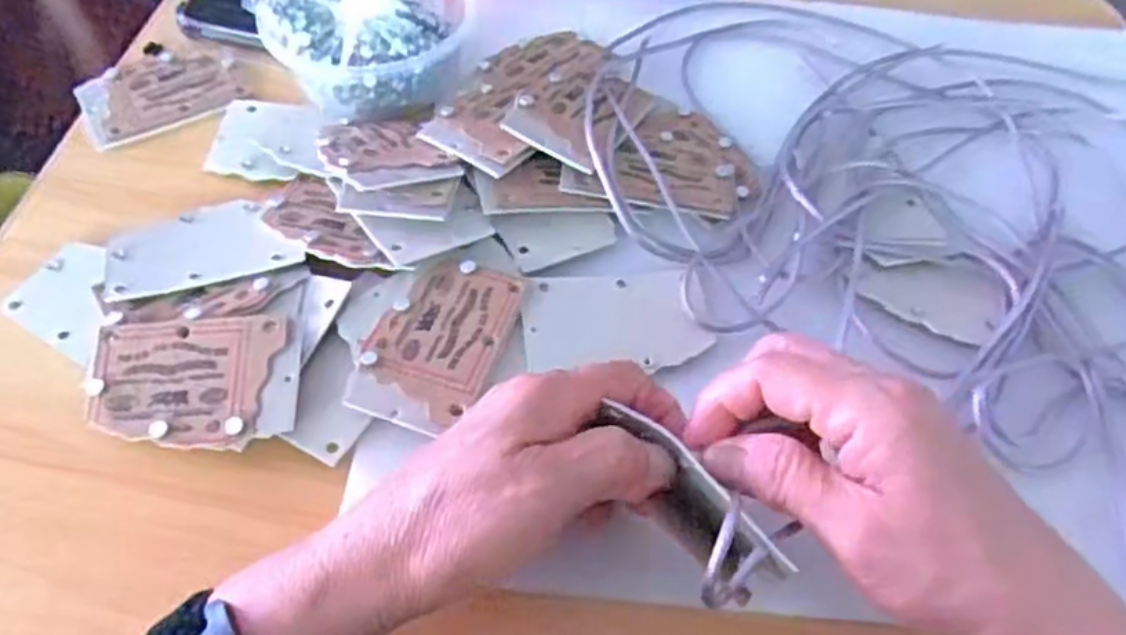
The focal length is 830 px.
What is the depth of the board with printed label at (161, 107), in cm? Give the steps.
Opposite edges: (83, 119), (240, 63)
Actual size ≈ 9.1 cm
Apparent size = √((240 - 83)² + (119 - 63)²) = 167 px
Depth = focal length · actual size / apparent size = 830 · 9.1 / 167 = 45.2 cm
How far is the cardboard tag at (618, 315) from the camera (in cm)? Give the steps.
Opposite edges: (524, 346), (716, 337)
Actual size ≈ 8.5 cm
Apparent size = √((716 - 524)² + (346 - 337)²) = 192 px
Depth = focal length · actual size / apparent size = 830 · 8.5 / 192 = 36.7 cm
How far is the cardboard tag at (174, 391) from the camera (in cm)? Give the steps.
Opposite edges: (85, 380), (267, 380)
Actual size ≈ 7.5 cm
Apparent size = 267 - 85 = 182 px
Depth = focal length · actual size / apparent size = 830 · 7.5 / 182 = 34.2 cm
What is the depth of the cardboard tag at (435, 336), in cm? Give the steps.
Opposite edges: (474, 262), (396, 424)
Actual size ≈ 7.7 cm
Apparent size = √((474 - 396)² + (424 - 262)²) = 180 px
Depth = focal length · actual size / apparent size = 830 · 7.7 / 180 = 35.5 cm
